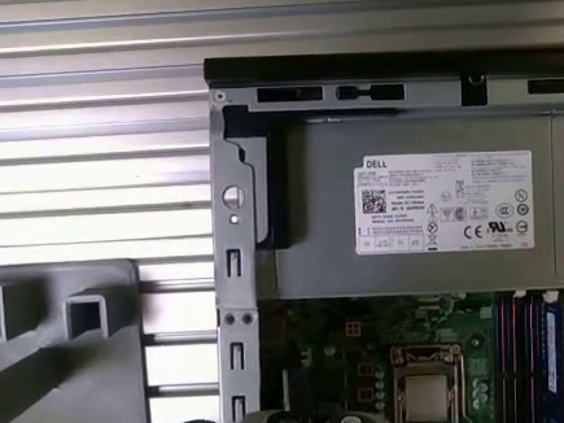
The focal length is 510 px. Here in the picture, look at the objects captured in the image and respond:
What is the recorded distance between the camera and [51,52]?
1.235 ft

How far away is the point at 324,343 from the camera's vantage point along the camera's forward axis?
364 mm

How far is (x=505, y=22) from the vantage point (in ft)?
1.237

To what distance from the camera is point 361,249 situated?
0.733 feet

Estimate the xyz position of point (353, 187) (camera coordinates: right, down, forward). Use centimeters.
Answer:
(3.1, -1.0, 22.4)

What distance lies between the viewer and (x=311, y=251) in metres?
0.223

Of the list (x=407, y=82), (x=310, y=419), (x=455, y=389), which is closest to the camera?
(x=310, y=419)

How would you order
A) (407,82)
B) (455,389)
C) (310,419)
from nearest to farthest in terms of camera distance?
(310,419) < (407,82) < (455,389)

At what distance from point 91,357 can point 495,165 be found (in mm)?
303

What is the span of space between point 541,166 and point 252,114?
0.127 m

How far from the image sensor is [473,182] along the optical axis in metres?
0.225

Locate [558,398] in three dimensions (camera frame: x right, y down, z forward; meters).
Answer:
(0.185, 0.126, 0.342)

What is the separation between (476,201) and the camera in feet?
0.737

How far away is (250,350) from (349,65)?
123 millimetres

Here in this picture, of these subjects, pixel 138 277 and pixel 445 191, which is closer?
pixel 445 191

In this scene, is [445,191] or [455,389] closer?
[445,191]

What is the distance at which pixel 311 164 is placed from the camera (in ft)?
0.733

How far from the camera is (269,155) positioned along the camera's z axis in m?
0.210

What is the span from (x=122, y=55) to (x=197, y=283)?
17.7 cm

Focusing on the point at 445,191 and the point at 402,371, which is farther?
the point at 402,371

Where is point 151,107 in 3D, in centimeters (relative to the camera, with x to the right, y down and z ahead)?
(-9.6, -7.6, 37.7)

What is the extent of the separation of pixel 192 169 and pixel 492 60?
224 millimetres

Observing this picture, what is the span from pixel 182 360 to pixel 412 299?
17.5cm
